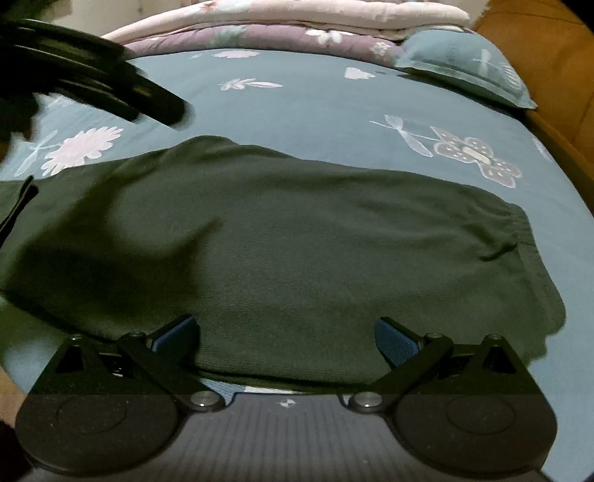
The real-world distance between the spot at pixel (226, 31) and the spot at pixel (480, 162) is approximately 931 mm.
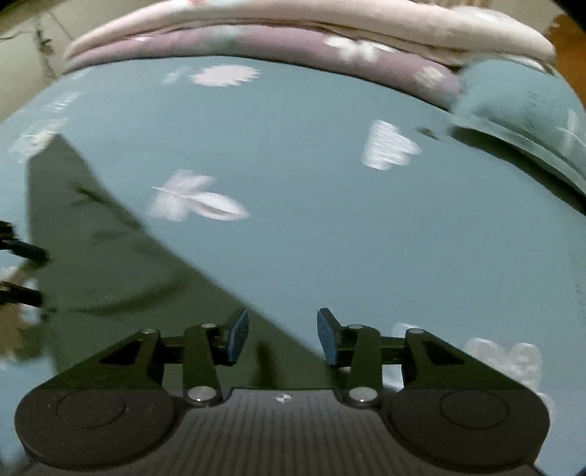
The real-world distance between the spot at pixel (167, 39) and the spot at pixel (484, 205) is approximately 890 mm.
